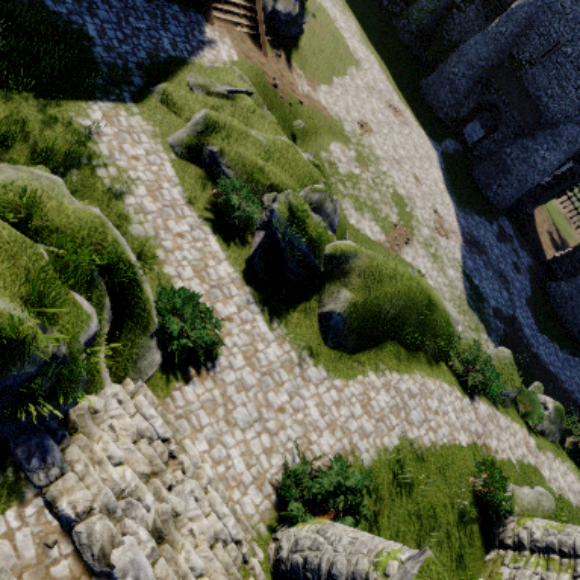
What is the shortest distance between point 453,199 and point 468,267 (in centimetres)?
612

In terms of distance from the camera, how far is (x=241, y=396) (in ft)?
40.3

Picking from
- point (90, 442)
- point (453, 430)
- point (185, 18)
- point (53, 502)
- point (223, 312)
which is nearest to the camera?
point (53, 502)

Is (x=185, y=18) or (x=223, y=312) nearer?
(x=223, y=312)

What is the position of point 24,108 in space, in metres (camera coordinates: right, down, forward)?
(-6.91, -4.81, 13.38)

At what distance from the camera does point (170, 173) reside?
49.1 ft

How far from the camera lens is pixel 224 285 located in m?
13.9

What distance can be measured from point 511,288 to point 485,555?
21.0m

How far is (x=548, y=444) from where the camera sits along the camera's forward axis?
2169cm

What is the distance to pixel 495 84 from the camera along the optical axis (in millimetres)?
34288

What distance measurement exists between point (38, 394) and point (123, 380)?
111 inches

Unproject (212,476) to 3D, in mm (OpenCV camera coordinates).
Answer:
(-1582, 3930, 10560)

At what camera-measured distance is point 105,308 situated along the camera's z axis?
9688mm

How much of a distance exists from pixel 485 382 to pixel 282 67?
1788cm

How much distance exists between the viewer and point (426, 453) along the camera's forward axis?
14.8 m

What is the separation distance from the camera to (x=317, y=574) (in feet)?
30.5

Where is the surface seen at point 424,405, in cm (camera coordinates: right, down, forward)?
(452, 381, 1583)

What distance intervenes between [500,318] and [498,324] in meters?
0.73

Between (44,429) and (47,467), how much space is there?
563mm

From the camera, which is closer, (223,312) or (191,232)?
(223,312)

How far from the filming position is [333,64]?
30160 mm

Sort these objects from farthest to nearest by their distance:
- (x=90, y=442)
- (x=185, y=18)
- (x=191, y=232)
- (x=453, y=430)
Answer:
1. (x=185, y=18)
2. (x=453, y=430)
3. (x=191, y=232)
4. (x=90, y=442)

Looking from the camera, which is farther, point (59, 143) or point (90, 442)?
point (59, 143)
